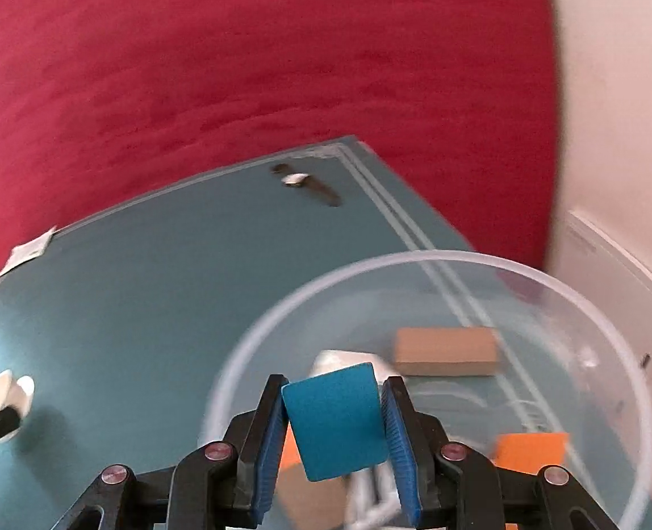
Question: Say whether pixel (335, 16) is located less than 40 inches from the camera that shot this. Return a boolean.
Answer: true

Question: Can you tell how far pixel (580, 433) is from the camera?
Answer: 5 inches

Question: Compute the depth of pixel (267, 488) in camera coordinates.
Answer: 3 inches

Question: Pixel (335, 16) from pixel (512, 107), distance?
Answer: 16 inches

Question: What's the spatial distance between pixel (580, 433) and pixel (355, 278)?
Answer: 7 inches

